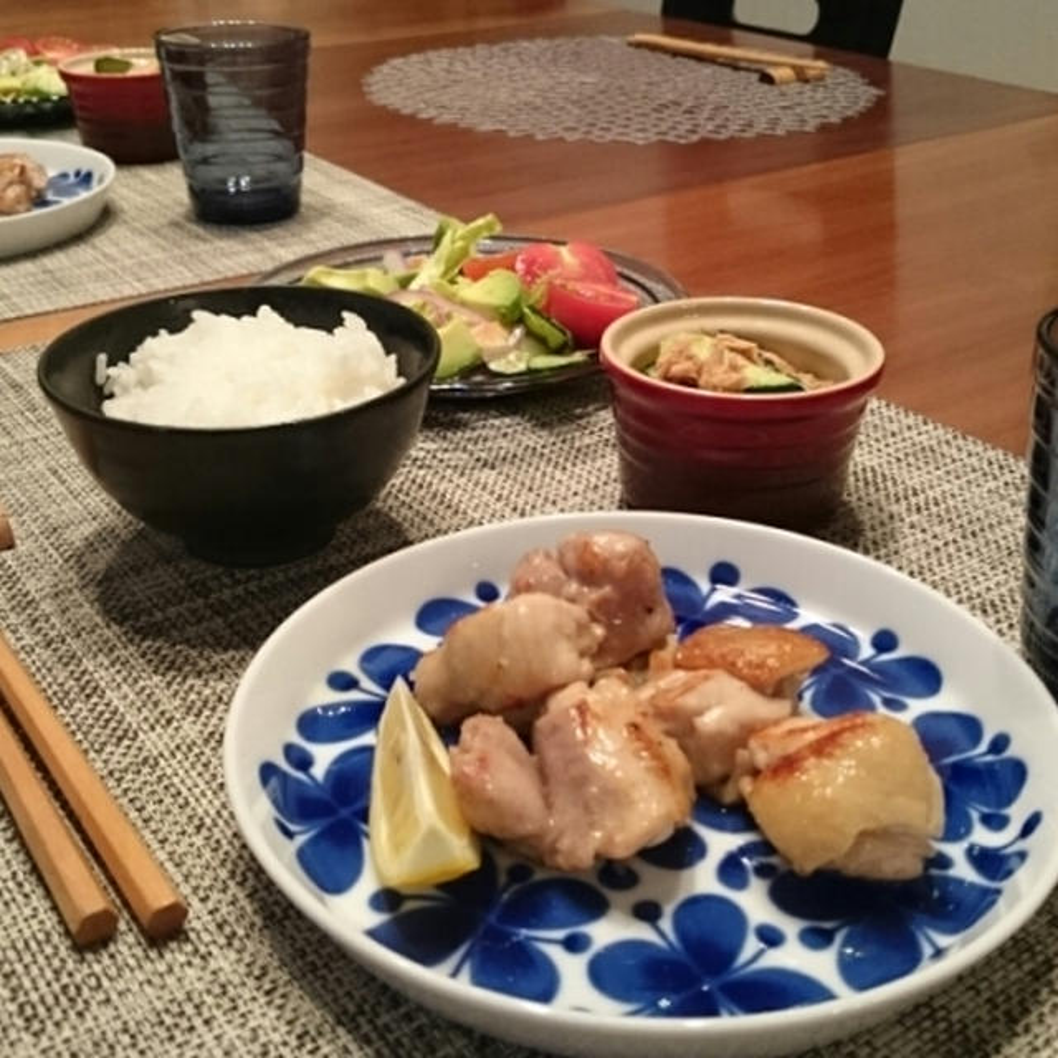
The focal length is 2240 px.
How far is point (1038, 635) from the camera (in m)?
0.667
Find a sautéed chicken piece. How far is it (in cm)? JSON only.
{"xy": [576, 779], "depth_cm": 60.0}
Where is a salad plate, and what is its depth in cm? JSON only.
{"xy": [483, 377], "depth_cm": 87.7}
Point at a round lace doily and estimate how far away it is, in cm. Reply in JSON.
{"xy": [607, 91], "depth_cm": 143.0}
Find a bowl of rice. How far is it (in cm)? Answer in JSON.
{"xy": [243, 412], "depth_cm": 74.3}
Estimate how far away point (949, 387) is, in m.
0.886
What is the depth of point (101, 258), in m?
1.086
